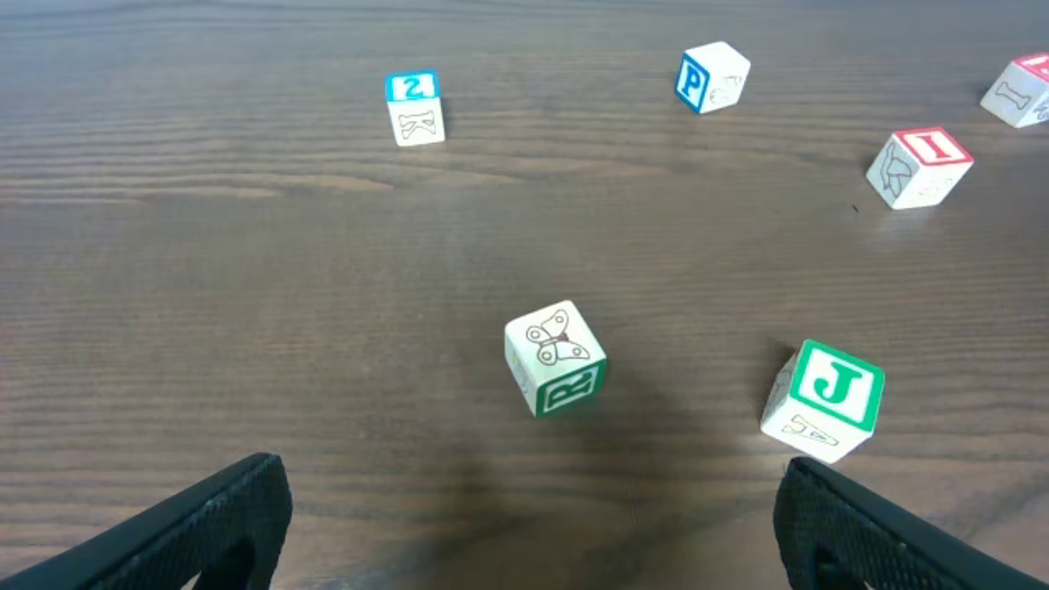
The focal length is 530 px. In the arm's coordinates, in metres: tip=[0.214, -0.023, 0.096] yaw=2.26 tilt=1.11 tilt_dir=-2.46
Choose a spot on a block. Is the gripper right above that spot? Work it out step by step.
Block: pixel (554, 354)
Going straight down, the gripper lands at: (522, 588)
Error right in the picture ≈ 0.012 m
Error up in the picture ≈ 0.073 m
Picture right, in the arm's axes = (cos(yaw), sin(yaw)) = (cos(2.26), sin(2.26)) = (-0.636, 0.772)
Picture up, in the arm's axes = (-sin(yaw), cos(yaw)) = (-0.772, -0.636)
Move = error right * picture right + error up * picture up = 0.012 * (-0.636, 0.772) + 0.073 * (-0.772, -0.636) = (-0.064, -0.037) m
New position = tip + move = (0.214, -0.023) + (-0.064, -0.037) = (0.150, -0.060) m
Distance to move = sqrt((-0.064)^2 + (-0.037)^2) = 0.074 m
Lined up (within 0.02 m)? 0.074 >= 0.02, so no
